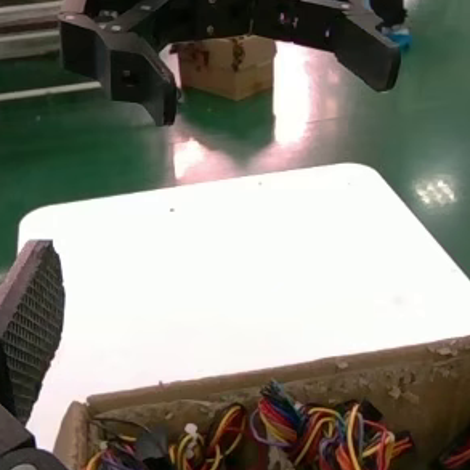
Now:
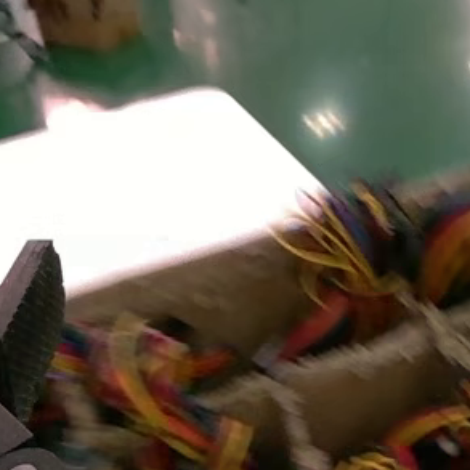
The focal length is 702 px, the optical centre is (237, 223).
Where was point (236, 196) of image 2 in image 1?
[379, 275]
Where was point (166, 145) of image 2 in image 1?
[314, 215]
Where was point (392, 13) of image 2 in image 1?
out of view
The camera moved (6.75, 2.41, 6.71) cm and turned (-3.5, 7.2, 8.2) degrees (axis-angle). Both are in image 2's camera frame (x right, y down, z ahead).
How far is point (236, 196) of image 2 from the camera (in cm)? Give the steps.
Match in image 1: (379, 275)
Lens distortion: small
Without the rotation = (379, 275) rotated by (3.5, -7.2, -8.2) degrees = (292, 217)
Parallax in x = 292 - 236 = 56 px
Pixels from centre = 292 - 237 = 55 px
Depth = (focal length * move right - pixels from centre * move ahead) / parallax = (702 * 6.75 - 55 * 6.71) / 56 = (4738.5 - 369.05) / 56 = 4369.45 / 56 = 78.0 cm
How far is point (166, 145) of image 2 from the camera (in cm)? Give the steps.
Match in image 1: (314, 215)
Lens distortion: small
Without the rotation = (314, 215) rotated by (3.5, -7.2, -8.2) degrees = (221, 168)
Parallax in x = 221 - 166 = 55 px
Pixels from centre = 221 - 237 = -16 px
Depth = (focal length * move right - pixels from centre * move ahead) / parallax = (702 * 6.75 - (-16) * 6.71) / 55 = (4738.5 - (-107.36)) / 55 = 4845.86 / 55 = 88.1 cm
